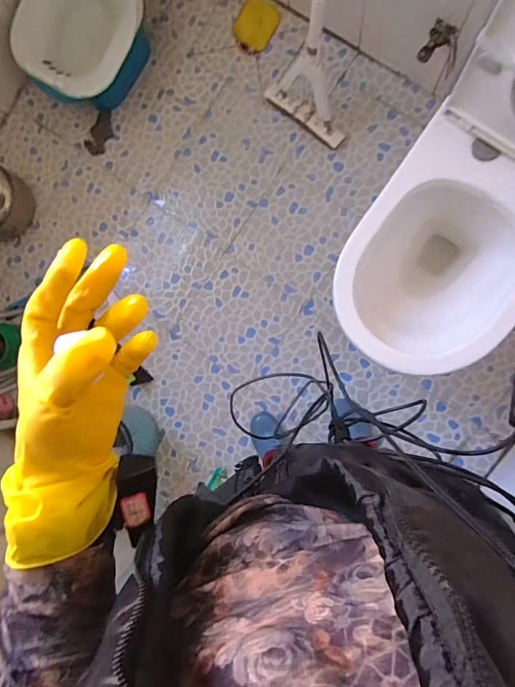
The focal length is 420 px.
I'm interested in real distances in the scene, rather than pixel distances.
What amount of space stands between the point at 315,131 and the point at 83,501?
1.195 m

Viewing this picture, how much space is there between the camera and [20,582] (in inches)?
10.66

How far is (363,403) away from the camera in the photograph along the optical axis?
1.220m

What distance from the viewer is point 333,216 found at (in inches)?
48.47

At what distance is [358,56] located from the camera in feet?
3.980

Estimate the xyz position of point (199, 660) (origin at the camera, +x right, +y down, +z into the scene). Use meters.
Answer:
(-0.029, 0.156, 0.200)

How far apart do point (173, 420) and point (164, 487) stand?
0.211 metres

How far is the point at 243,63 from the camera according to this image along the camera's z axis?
127.0 centimetres

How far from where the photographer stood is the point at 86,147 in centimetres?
132.3

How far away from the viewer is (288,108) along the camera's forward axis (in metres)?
1.210

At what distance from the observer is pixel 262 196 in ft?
4.151

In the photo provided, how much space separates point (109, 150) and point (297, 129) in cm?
57.3

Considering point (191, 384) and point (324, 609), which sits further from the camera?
point (191, 384)

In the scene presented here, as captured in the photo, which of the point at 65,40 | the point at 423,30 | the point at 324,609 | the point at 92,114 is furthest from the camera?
the point at 92,114

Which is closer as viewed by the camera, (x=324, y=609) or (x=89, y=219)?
(x=324, y=609)

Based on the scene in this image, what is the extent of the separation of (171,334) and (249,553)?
1045mm

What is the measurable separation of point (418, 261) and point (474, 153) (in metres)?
0.264

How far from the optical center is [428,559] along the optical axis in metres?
0.163

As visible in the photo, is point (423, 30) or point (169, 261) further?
point (169, 261)

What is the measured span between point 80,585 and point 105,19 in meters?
1.392

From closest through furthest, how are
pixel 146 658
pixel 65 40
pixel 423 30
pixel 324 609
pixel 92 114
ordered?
1. pixel 146 658
2. pixel 324 609
3. pixel 423 30
4. pixel 65 40
5. pixel 92 114

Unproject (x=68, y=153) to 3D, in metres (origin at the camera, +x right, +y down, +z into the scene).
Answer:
(-0.585, -0.583, 1.320)

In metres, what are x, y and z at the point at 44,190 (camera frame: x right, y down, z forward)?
(-0.673, -0.479, 1.338)
